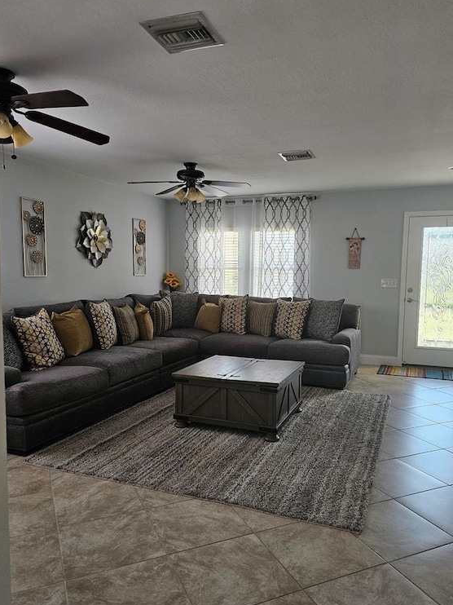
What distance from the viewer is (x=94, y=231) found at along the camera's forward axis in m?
5.75

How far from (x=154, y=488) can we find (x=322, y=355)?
2900mm

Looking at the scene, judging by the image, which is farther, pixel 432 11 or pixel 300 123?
pixel 300 123

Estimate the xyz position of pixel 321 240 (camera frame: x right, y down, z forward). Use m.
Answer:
(1.37, -0.89, 6.69)

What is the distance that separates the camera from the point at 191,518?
2493mm

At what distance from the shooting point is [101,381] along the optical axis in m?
4.00

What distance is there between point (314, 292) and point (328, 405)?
8.28 ft

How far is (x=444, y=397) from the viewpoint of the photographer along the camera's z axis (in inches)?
193

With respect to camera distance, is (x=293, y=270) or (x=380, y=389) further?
(x=293, y=270)

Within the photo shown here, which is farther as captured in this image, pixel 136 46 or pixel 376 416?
pixel 376 416

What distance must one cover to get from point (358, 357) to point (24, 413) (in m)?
4.40

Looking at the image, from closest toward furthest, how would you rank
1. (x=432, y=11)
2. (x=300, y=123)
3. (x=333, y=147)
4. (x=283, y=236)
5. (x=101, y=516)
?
(x=432, y=11) → (x=101, y=516) → (x=300, y=123) → (x=333, y=147) → (x=283, y=236)

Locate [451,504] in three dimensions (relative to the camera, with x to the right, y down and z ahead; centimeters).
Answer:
(130, 117, 265)

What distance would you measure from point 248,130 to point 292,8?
5.72ft

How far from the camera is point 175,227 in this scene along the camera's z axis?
754cm

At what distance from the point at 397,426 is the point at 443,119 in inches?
97.1

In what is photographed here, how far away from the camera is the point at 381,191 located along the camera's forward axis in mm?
6382

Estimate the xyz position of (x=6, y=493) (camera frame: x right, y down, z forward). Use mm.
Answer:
(-545, 473, 1145)

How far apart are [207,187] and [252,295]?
180cm

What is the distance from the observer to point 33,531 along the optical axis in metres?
2.37

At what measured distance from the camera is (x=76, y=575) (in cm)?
204

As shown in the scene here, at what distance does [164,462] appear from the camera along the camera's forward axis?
3202mm

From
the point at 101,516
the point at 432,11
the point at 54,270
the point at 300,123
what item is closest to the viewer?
the point at 432,11
